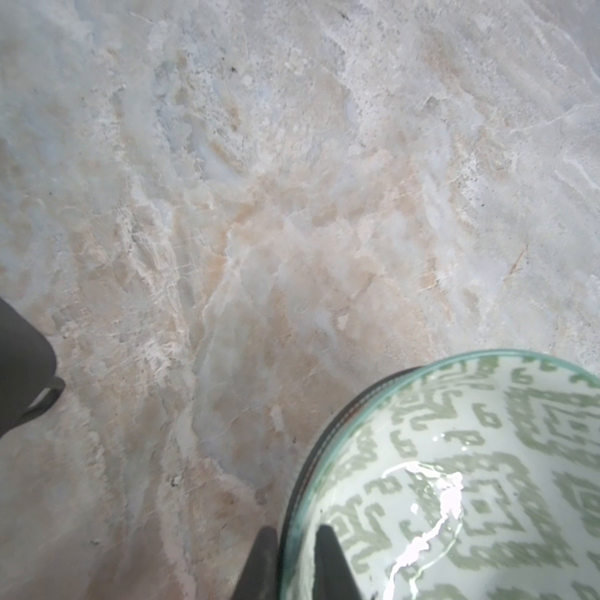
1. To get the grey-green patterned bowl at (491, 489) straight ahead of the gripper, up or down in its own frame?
Down.
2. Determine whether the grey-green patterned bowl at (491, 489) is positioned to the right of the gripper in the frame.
Yes.
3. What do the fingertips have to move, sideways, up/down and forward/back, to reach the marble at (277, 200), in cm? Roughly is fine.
Left by 1 cm; up by 6 cm; forward by 13 cm.
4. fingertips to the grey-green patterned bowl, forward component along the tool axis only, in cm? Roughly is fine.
Approx. 3 cm.
